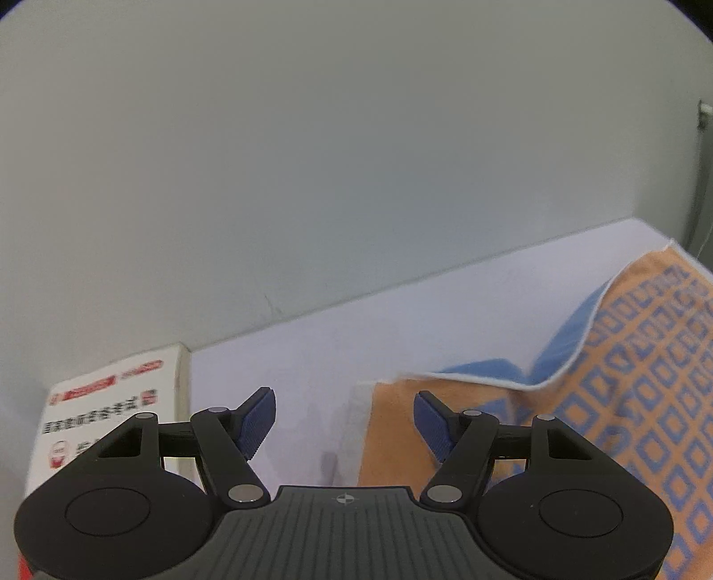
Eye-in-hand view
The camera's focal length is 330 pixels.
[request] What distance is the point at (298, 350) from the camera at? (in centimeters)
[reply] 28.6 cm
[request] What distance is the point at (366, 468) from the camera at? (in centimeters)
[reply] 20.1 cm
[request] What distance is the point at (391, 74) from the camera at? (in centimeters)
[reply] 18.9 cm
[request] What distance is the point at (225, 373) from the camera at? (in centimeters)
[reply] 27.5 cm
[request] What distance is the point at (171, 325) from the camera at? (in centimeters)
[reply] 25.2 cm
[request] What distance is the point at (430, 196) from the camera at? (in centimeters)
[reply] 26.0 cm
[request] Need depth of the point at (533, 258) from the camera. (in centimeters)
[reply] 34.1 cm
